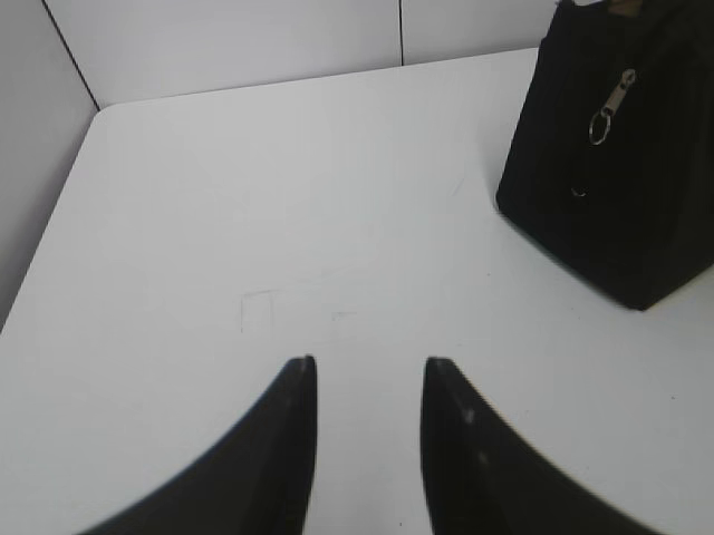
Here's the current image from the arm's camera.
camera to the bag at <626, 191> distance pls
Answer in a sentence.
I'd say 370 mm.
How far from the camera would you say the spot at <181, 302> is? Answer in a sentence.
It's roughly 491 mm from the lens.
Along the viewing direction, how far away is the spot at <519, 219>? Tell me briefly.
About 481 mm.
What distance separates the spot at <129, 130> from the camera? Tell me briefly.
Looks like 722 mm.
Would you say the spot at <362, 482> or the spot at <186, 338> is farther from the camera? Answer in a sentence.
The spot at <186, 338> is more distant.
How far is the bag at <626, 191> to the spot at <186, 338>? Tell me briefly.
Estimated: 355 mm.
Where along the depth axis is the spot at <319, 42>, counting from the camera? Answer in a sentence.
I'd estimate 717 mm.
How much is the distance from the spot at <362, 482> to the spot at <409, 84>? Tell me briefly.
~505 mm
